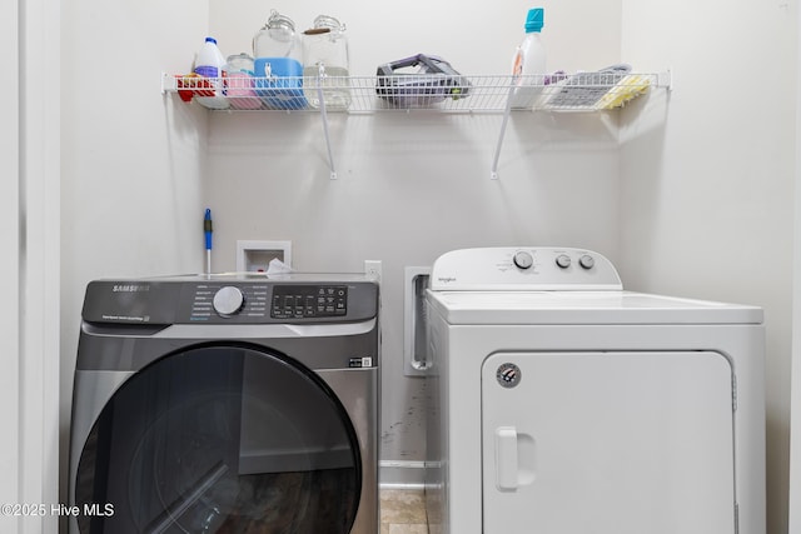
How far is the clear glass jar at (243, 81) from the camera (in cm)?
134.5
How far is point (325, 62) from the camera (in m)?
1.383
